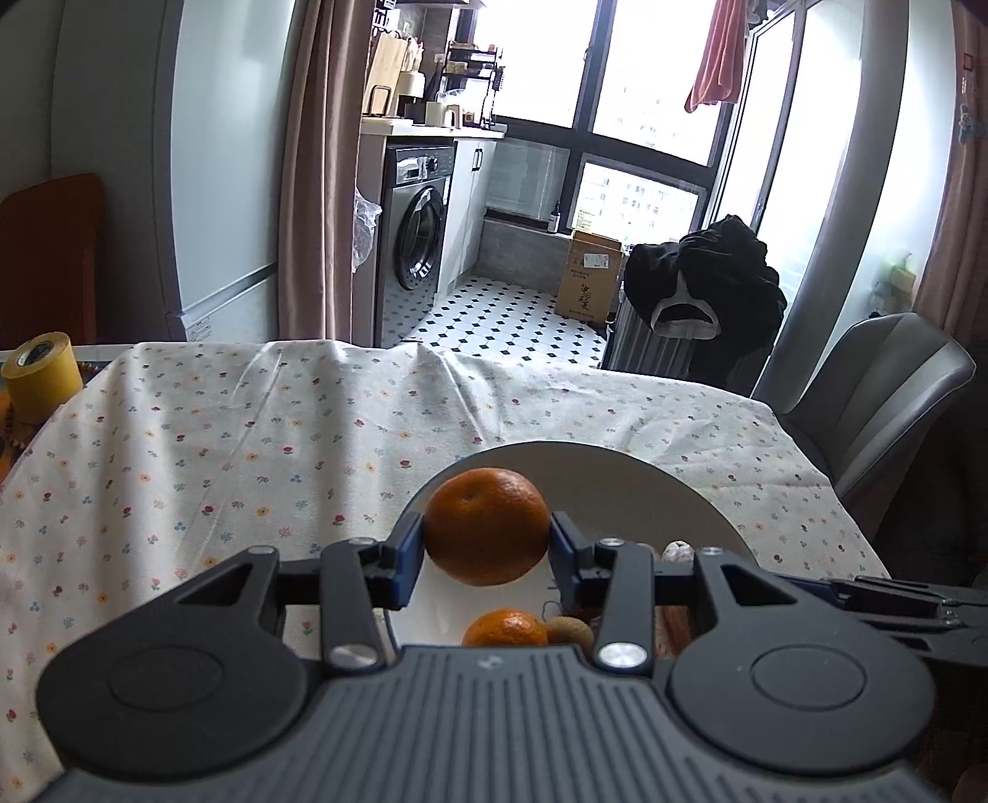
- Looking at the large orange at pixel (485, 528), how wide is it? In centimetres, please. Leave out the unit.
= 3.6
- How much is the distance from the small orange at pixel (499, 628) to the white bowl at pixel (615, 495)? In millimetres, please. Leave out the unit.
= 130
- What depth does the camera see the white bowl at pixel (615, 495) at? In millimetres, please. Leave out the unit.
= 277
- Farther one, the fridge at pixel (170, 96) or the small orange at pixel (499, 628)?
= fridge
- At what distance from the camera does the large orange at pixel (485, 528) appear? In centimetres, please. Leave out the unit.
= 12.3
